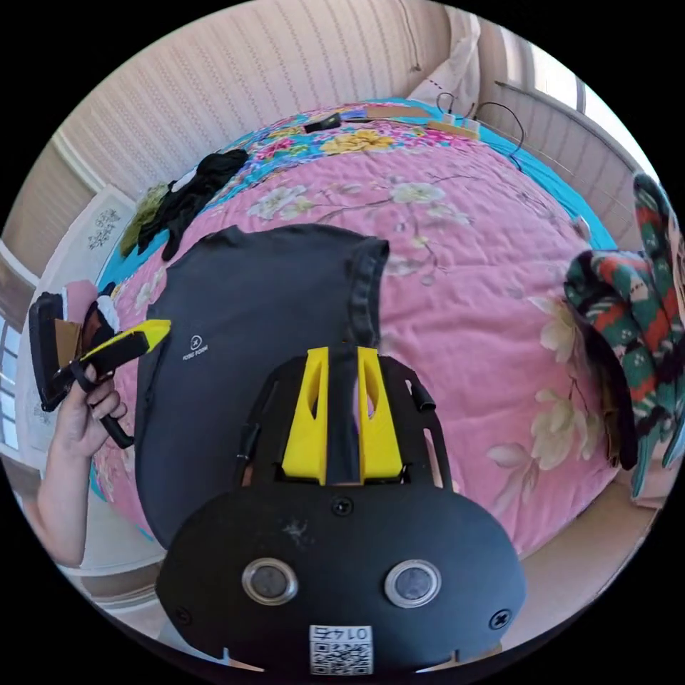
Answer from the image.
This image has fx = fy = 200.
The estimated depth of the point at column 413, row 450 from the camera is 2.5in.
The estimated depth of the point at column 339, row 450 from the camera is 6.7in.
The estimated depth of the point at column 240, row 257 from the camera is 11.0in.
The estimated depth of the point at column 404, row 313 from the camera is 8.0in.
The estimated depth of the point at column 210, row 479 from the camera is 7.2in.
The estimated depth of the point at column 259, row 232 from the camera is 11.2in.
